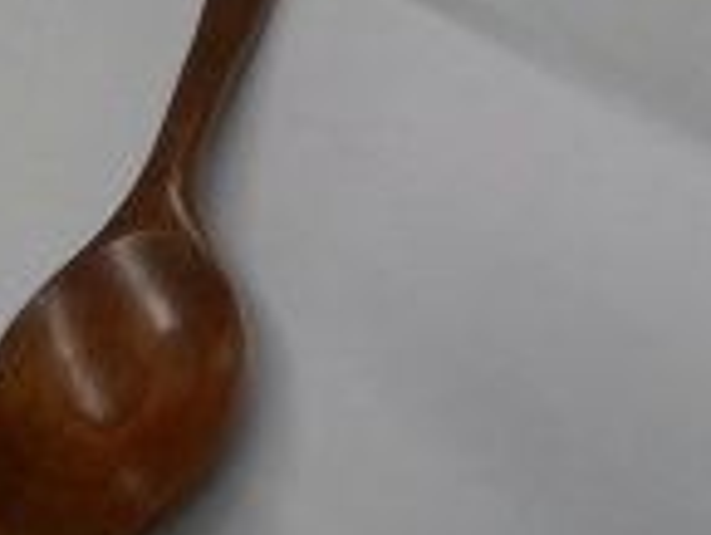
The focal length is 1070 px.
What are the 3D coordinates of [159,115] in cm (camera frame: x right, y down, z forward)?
(-4.0, -3.0, 21.7)

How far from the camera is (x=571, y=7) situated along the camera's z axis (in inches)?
8.87

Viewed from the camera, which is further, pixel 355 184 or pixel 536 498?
pixel 355 184

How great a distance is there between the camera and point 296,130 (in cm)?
20.9

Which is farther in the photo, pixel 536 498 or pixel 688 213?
pixel 688 213

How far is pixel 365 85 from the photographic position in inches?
8.50

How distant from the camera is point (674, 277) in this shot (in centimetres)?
17.5

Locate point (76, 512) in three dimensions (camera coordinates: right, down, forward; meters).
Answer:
(-0.039, 0.034, 0.147)

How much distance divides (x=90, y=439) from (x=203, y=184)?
63 millimetres

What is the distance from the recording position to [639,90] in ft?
0.677

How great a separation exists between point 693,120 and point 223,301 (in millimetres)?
95

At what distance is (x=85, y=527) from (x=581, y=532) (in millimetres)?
69

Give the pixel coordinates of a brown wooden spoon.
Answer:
(125, 331)

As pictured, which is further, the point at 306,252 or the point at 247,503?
the point at 306,252

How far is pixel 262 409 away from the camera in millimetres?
167

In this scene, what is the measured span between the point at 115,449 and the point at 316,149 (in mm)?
76

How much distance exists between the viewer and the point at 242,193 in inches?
7.84

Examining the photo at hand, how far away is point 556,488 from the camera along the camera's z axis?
15.2cm
